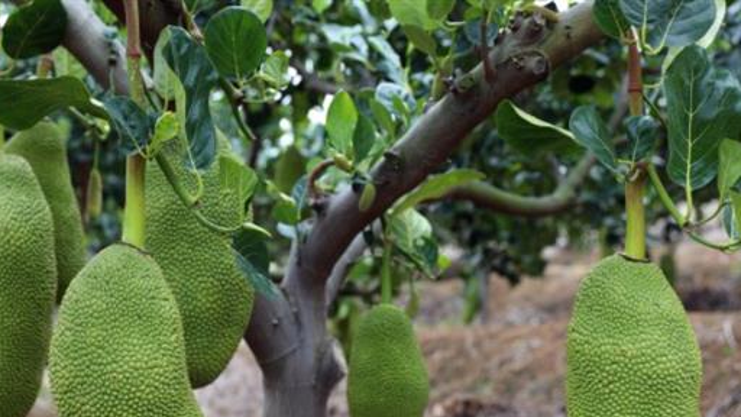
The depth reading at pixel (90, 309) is 1.83 meters.
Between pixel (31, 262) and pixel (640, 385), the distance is 0.88 meters.
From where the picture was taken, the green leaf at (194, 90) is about 1.86 meters away.
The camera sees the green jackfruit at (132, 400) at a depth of 1.79 meters.
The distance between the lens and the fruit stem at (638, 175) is 1.97 meters.
